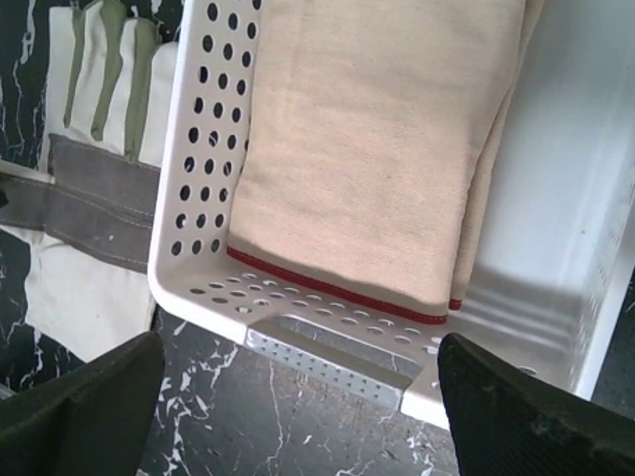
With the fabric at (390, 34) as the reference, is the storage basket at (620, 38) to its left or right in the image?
Right.

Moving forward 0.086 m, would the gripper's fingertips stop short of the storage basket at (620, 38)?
Yep.

